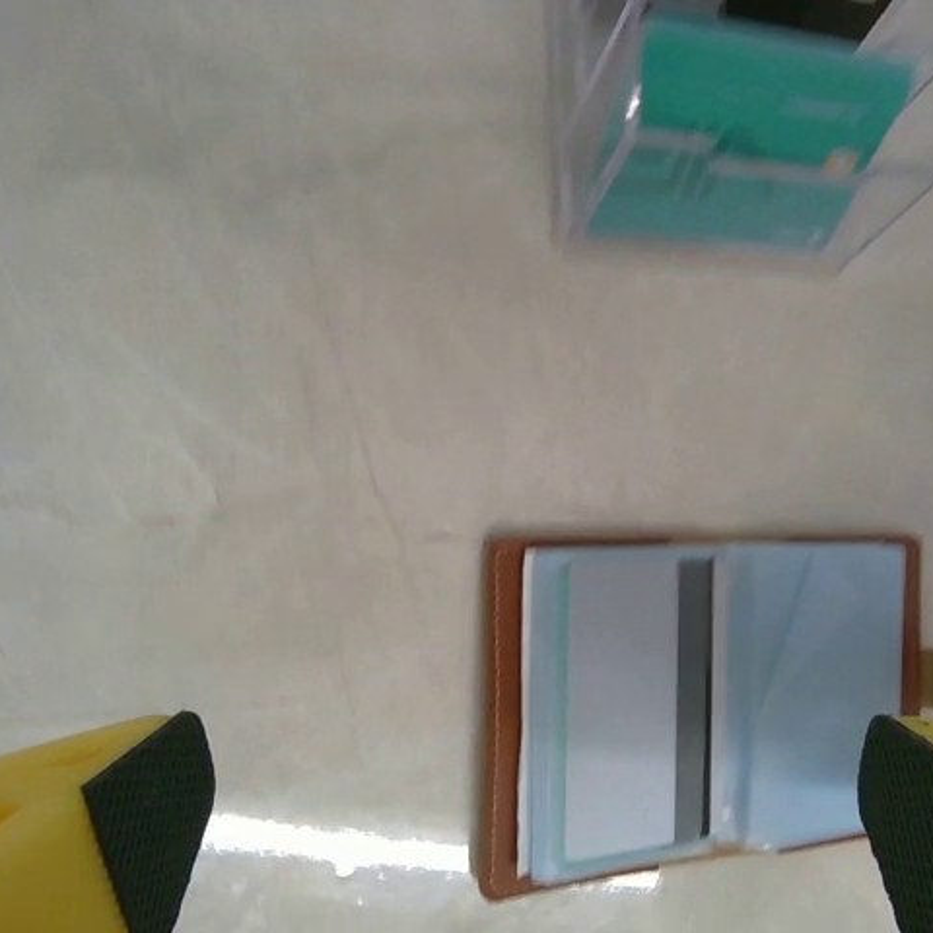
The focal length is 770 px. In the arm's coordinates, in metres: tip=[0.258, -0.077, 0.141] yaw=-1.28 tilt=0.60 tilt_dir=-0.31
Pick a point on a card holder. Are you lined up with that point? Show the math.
Card holder: at (784, 792)
Where the gripper would land, going straight down: (367, 611)
Error right in the picture ≈ 0.129 m
Error up in the picture ≈ -0.064 m
Picture right, in the arm's axes = (cos(yaw), sin(yaw)) = (cos(-1.28), sin(-1.28)) = (0.287, -0.958)
Picture up, in the arm's axes = (-sin(yaw), cos(yaw)) = (0.958, 0.287)
Move = error right × picture right + error up × picture up = 0.129 × (0.287, -0.958) + (-0.064) × (0.958, 0.287) = (-0.024, -0.142) m
New position = tip + move = (0.258, -0.077) + (-0.024, -0.142) = (0.234, -0.219) m
Length of the move = √((-0.024)² + (-0.142)²) = 0.144 m
Lined up (within 0.02 m)? 0.144 ≥ 0.02, so no
